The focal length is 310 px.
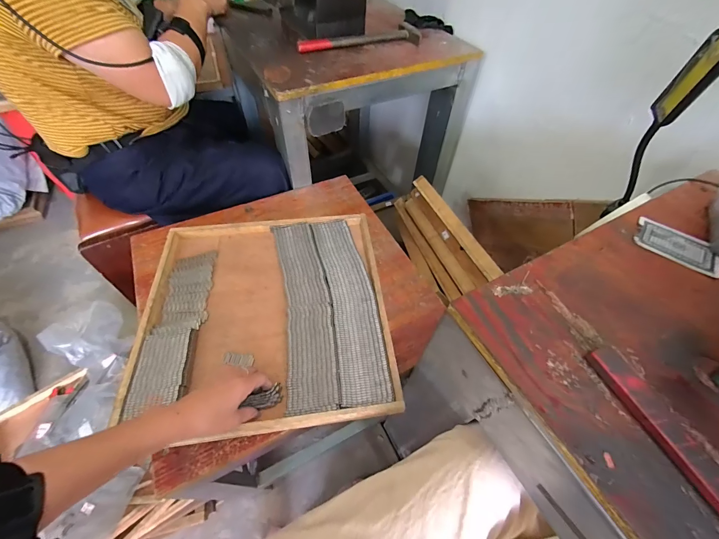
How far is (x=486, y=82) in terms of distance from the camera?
0.779 meters

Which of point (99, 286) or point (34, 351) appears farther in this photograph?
point (99, 286)

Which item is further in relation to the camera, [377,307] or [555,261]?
[377,307]

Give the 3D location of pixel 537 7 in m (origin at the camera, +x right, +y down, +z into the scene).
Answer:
(0.354, -0.521, 0.616)

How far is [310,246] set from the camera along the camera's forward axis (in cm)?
61.0

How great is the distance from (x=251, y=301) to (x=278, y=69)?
0.470 meters

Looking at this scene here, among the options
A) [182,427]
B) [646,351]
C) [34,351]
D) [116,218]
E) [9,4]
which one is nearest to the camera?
[646,351]

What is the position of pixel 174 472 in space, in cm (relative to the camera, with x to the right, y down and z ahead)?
(-24.4, 26.8, 40.8)

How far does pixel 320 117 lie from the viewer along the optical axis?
0.633 meters

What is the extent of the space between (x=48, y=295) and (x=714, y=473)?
170.7cm

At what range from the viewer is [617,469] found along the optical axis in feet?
0.754

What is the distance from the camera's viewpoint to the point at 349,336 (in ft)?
1.643

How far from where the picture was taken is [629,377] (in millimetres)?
260

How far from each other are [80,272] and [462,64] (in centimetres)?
153.2

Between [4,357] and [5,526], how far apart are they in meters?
1.036

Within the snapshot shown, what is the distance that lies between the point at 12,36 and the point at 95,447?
0.647 metres

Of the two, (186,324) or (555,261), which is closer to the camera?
(555,261)

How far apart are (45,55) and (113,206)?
1.152 ft

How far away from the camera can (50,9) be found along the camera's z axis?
457 mm

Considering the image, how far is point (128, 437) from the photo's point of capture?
31.0cm

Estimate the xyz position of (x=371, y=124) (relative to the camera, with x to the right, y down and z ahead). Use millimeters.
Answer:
(51, -621, 1324)

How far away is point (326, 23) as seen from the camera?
69.4 centimetres

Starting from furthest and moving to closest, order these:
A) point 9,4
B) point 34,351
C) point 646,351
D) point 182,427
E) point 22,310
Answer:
point 22,310
point 34,351
point 9,4
point 182,427
point 646,351
